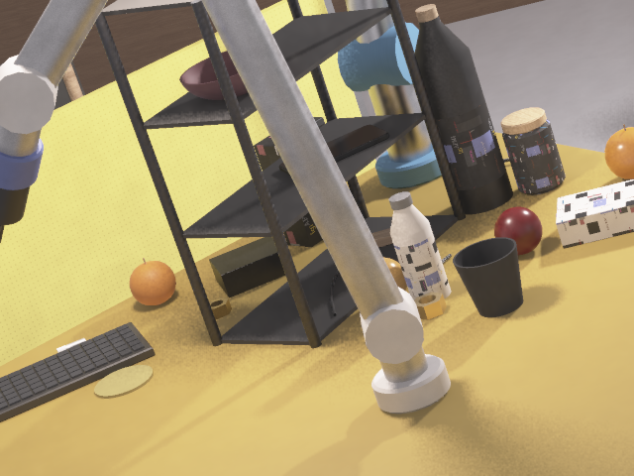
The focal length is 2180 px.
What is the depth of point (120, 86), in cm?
292.1
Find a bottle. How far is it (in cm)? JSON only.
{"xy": [461, 115], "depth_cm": 315.1}
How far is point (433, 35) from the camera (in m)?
3.131
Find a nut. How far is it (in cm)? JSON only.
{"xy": [430, 305], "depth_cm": 290.5}
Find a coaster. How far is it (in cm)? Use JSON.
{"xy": [124, 381], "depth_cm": 303.5}
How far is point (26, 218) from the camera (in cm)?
358.7
